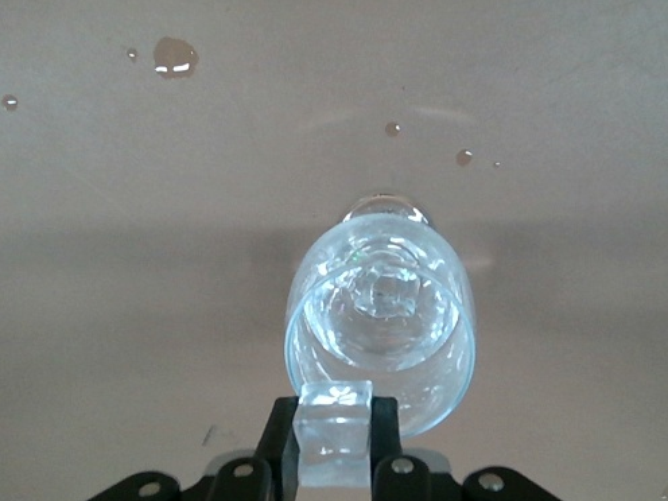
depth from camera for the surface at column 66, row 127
37.2 cm
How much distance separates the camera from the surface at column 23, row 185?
38.4 cm
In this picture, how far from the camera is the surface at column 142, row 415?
41.1 cm
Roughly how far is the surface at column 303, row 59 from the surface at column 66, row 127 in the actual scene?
17.3 cm
